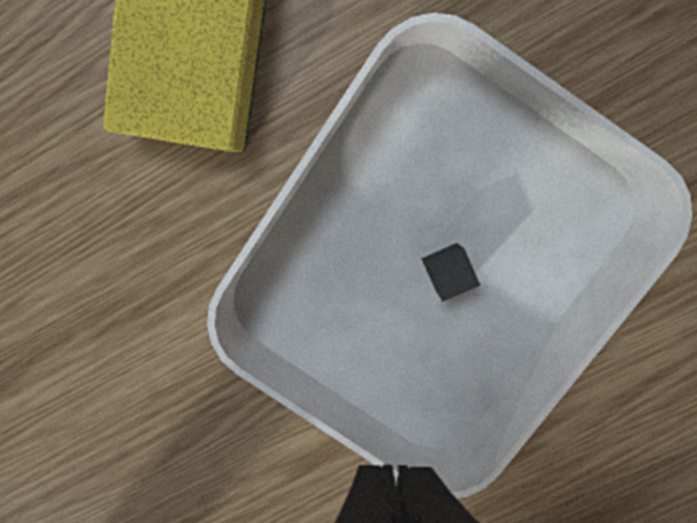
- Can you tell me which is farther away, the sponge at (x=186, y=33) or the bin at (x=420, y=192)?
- the bin
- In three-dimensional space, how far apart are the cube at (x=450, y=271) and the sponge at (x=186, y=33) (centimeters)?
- 19.1 cm
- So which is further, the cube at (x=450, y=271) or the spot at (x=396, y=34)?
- the cube at (x=450, y=271)
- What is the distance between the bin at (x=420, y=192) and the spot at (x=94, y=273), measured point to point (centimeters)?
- 20.8 cm
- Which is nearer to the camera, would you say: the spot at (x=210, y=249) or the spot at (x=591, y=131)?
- the spot at (x=591, y=131)
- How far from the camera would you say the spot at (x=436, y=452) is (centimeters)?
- 36.1 cm
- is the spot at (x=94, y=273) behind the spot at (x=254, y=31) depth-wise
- yes
